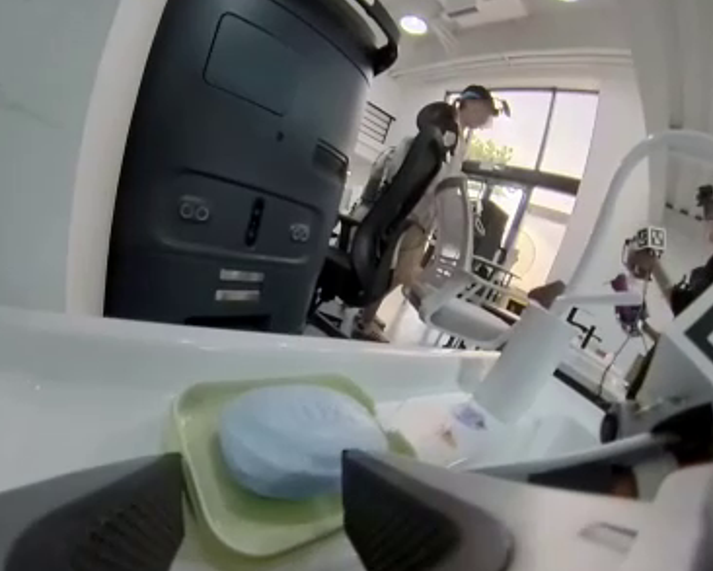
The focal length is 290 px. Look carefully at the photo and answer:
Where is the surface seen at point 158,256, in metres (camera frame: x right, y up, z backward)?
(-0.296, 0.052, -0.380)

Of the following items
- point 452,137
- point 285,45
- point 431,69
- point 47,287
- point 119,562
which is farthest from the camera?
point 431,69

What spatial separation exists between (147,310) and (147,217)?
156mm

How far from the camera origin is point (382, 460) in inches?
3.18

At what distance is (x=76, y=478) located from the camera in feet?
0.130

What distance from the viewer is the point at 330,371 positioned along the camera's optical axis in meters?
0.200

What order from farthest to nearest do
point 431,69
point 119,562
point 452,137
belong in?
point 431,69 > point 452,137 > point 119,562

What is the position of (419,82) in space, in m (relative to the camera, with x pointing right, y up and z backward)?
(1.527, 4.211, -5.832)

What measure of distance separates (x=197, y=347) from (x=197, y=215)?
0.340m

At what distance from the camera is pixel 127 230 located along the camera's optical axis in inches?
13.26

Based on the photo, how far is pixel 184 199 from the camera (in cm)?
38.4

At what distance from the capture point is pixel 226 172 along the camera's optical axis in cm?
42.2

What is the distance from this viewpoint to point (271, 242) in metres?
0.541

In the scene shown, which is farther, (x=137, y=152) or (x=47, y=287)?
(x=137, y=152)

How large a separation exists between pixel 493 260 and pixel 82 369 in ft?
10.256

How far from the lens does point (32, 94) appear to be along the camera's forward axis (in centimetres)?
7.1

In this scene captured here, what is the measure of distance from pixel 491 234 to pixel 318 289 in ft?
6.841

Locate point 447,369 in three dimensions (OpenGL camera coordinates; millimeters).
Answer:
(94, -82, -300)

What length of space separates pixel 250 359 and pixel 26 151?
0.168 meters

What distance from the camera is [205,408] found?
0.419ft

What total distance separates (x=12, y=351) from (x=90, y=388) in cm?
4.5

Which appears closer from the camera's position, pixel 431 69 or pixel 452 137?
pixel 452 137

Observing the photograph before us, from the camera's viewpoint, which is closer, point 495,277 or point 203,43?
point 203,43
